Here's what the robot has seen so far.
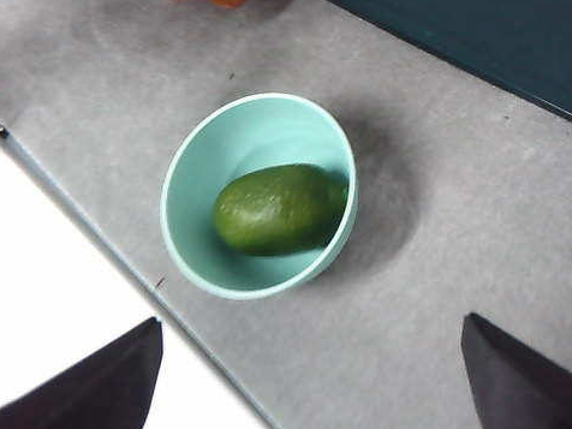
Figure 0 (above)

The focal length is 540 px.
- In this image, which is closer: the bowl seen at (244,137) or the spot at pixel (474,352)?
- the spot at pixel (474,352)
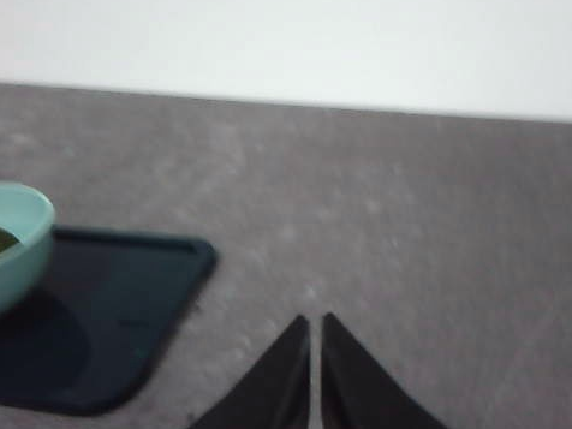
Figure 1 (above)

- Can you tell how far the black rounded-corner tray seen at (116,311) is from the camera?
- about 350 millimetres
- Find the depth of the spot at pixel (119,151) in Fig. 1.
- about 591 millimetres
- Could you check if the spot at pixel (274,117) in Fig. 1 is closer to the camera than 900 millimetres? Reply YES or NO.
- YES
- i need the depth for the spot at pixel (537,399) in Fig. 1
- about 284 millimetres
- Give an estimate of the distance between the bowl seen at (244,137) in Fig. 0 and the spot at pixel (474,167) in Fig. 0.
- about 144 millimetres
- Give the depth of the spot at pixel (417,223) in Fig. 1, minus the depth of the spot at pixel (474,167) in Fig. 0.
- 131 millimetres
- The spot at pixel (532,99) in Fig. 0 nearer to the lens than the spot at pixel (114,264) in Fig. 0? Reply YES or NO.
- YES
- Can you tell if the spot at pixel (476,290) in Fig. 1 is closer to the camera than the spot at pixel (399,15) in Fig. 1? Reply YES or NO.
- YES
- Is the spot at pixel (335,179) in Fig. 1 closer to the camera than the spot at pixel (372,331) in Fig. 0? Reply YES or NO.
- NO
